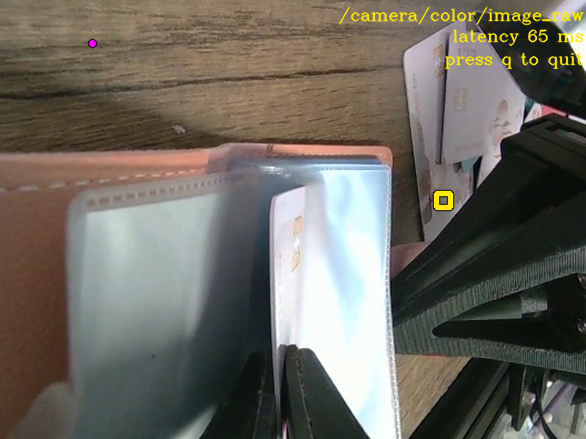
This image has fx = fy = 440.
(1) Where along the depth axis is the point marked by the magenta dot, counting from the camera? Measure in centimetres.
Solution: 7
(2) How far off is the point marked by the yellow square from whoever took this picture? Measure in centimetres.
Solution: 20
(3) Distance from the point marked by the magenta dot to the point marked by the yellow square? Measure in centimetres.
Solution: 16
